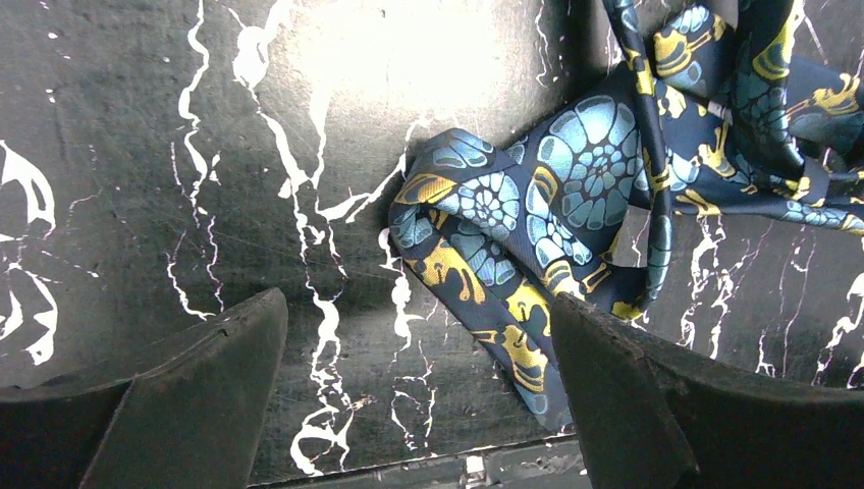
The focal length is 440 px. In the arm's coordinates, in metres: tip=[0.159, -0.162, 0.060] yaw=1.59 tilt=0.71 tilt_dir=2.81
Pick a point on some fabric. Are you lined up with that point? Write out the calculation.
Fabric: pixel (685, 138)
Spot straight below the gripper: (388, 266)
Error right in the picture ≈ 0.145 m
Error up in the picture ≈ 0.057 m
Picture right, in the arm's axes = (cos(yaw), sin(yaw)) = (cos(1.59), sin(1.59)) = (-0.019, 1.000)
Picture up, in the arm's axes = (-sin(yaw), cos(yaw)) = (-1.000, -0.019)
Move = error right × picture right + error up × picture up = 0.145 × (-0.019, 1.000) + 0.057 × (-1.000, -0.019) = (-0.060, 0.144) m
Target = tip + move = (0.159, -0.162) + (-0.060, 0.144) = (0.099, -0.018) m
Length of the move = √((-0.060)² + 0.144²) = 0.156 m
Lined up (within 0.02 m)? 0.156 ≥ 0.02, so no
